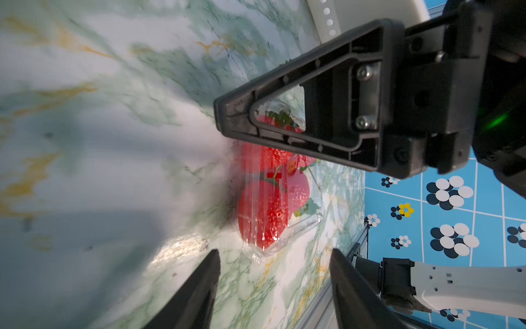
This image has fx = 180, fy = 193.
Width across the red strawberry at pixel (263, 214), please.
1.5 inches.
